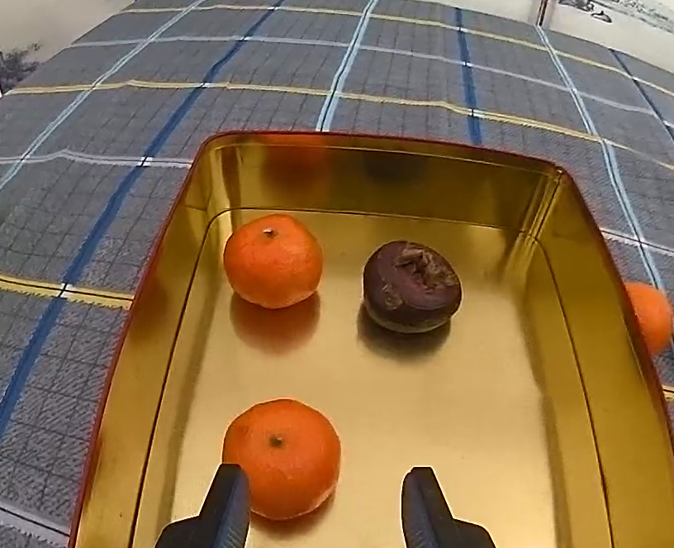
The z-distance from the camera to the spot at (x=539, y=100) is 39.9 centimeters.
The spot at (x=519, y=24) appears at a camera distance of 56.6 centimeters.
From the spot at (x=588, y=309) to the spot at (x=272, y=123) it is 23.3 centimeters.
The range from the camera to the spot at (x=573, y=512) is 16.3 centimeters.
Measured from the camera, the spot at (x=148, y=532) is 15.0 centimeters away.
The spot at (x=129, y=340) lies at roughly 15.1 centimeters from the camera.
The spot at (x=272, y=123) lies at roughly 33.5 centimeters from the camera.
